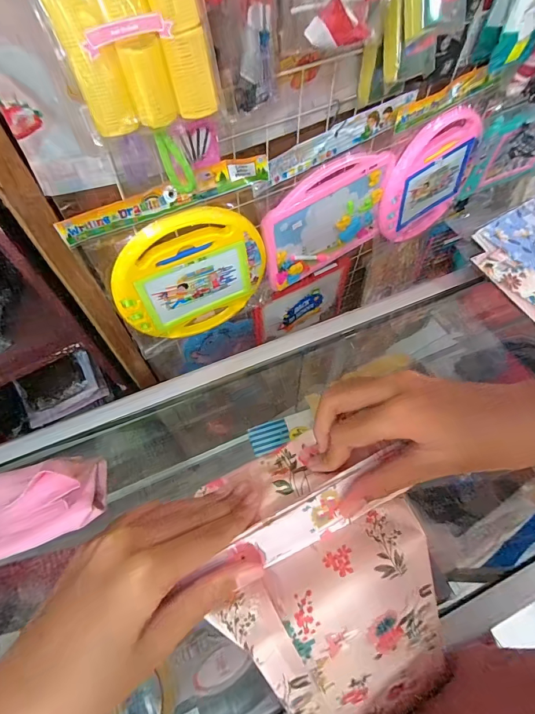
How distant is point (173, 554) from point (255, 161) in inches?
20.75

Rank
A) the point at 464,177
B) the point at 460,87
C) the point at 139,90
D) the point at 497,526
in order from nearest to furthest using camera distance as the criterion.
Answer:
the point at 139,90
the point at 497,526
the point at 460,87
the point at 464,177

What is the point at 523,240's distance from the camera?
571mm

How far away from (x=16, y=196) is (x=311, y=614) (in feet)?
1.728

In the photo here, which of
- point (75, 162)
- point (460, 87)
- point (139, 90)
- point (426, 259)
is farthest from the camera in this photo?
point (426, 259)

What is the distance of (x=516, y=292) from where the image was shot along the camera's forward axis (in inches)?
20.68

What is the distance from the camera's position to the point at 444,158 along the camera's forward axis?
2.521ft

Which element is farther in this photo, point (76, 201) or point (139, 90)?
point (76, 201)

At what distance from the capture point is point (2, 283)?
0.674m

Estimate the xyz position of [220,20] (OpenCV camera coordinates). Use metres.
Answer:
(-0.050, -0.358, 0.389)

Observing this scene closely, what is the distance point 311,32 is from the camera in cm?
39.8

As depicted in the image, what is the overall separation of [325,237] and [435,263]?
583 mm

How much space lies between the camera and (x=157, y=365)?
84.5 centimetres

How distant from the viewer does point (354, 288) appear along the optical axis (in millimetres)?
1012

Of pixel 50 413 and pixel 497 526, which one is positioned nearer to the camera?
pixel 497 526

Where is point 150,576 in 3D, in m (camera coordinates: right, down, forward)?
(-0.053, 0.100, 0.167)

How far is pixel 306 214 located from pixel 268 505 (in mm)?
606

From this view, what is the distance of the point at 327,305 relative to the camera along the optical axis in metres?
1.017

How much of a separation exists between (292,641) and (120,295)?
1.847 ft

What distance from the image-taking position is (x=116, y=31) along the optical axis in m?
0.295

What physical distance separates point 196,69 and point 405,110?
1.507 ft

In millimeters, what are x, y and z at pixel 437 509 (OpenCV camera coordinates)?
(255, 229, 549)

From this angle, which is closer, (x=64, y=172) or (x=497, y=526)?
(x=64, y=172)
